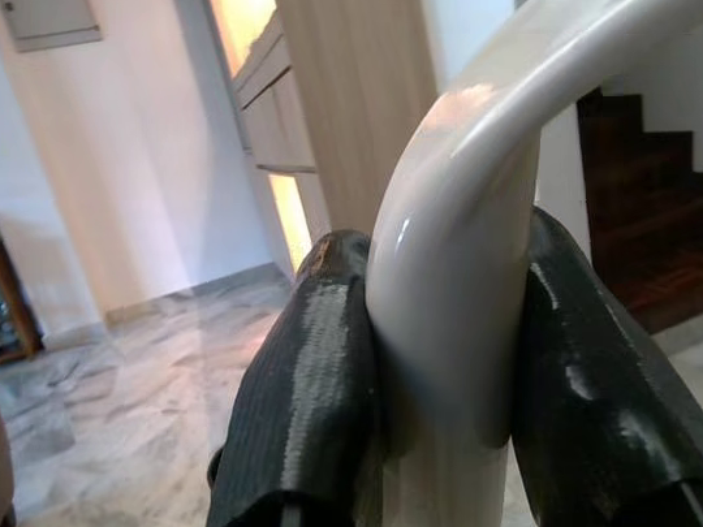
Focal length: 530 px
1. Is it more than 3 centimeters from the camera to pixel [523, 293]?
yes
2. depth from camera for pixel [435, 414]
6.9 centimeters
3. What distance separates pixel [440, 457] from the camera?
7.3 centimeters
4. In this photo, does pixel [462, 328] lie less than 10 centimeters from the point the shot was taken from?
yes
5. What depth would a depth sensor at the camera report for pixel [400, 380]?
6.7 centimeters
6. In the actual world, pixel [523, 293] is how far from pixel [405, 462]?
3.0 centimeters
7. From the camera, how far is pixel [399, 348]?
6.5 centimeters
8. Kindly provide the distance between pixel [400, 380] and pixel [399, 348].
0.5 centimeters
